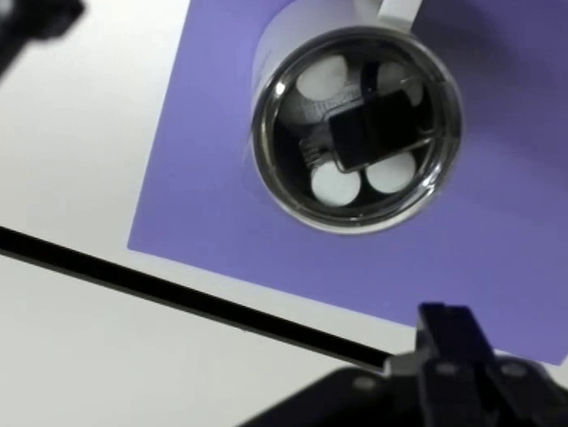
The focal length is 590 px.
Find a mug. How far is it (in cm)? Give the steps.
Location: (357, 109)
Opposite edges: (250, 131), (457, 89)
Apparent size = sqrt((457 - 250)^2 + (131 - 89)^2) = 211 px
Real size: about 8.1 cm
Distance from the camera = focal length * real size / apparent size = 590 * 8.1 / 211 = 22.6 cm
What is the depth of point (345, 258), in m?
0.380
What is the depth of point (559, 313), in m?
0.427
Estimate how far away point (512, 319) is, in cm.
42.5
